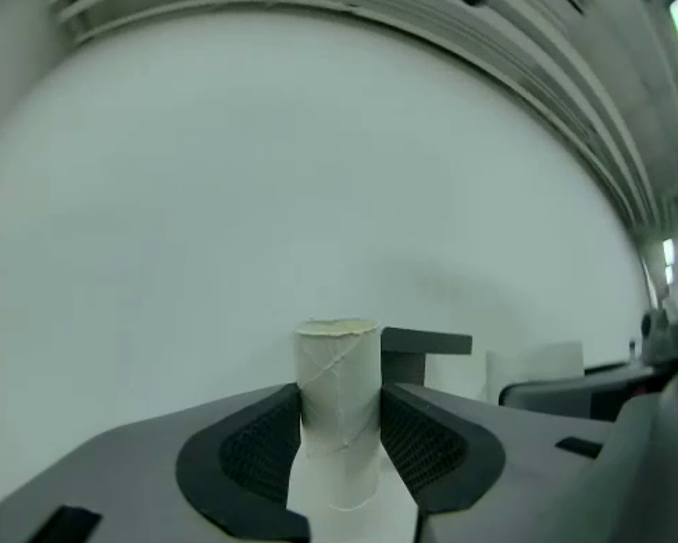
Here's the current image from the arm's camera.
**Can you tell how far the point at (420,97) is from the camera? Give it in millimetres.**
495 mm

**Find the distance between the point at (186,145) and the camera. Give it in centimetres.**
29.5 cm

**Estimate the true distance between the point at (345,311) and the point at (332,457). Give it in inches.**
7.2 in

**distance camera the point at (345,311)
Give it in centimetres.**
25.8 cm

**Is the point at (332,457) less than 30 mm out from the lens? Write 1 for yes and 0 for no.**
0

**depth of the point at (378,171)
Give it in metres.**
0.338 m

